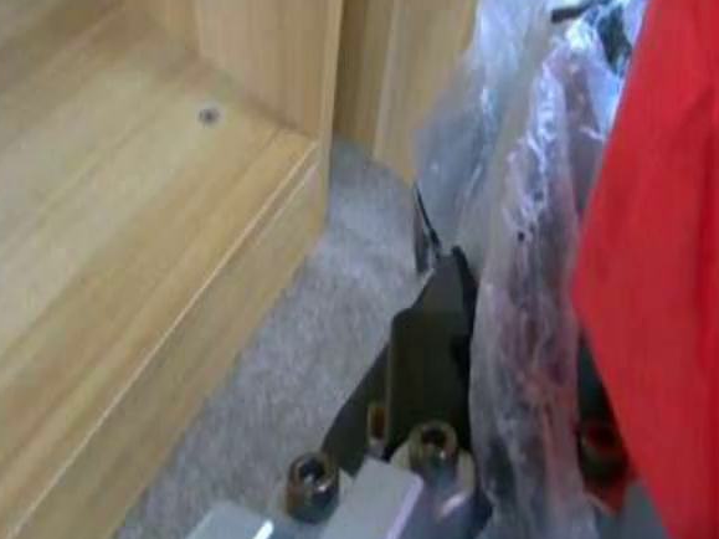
Query: Say the depth of the surface at (628, 304).
Result: Seen from the camera, the surface at (628, 304) lies at a depth of 8.2 centimeters.
Query: Are the camera and the surface at (30, 104) separated by more than 20 centimeters? Return a boolean.
Result: true
Query: What's the straight distance from the surface at (142, 484) over to the surface at (30, 104)?
Result: The estimated distance from the surface at (30, 104) to the surface at (142, 484) is 20.0 centimeters.
Query: Tell me the distance from the viewpoint to the surface at (142, 484).
Result: The depth at the surface at (142, 484) is 38.6 centimeters.
Query: Say the depth of the surface at (699, 188).
Result: The surface at (699, 188) is at a depth of 7.2 centimeters.
Query: Say the depth of the surface at (5, 21).
Result: Measured from the camera, the surface at (5, 21) is 45.6 centimeters away.
Query: depth from camera for the surface at (353, 211)
Result: The surface at (353, 211) has a depth from the camera of 52.7 centimeters.
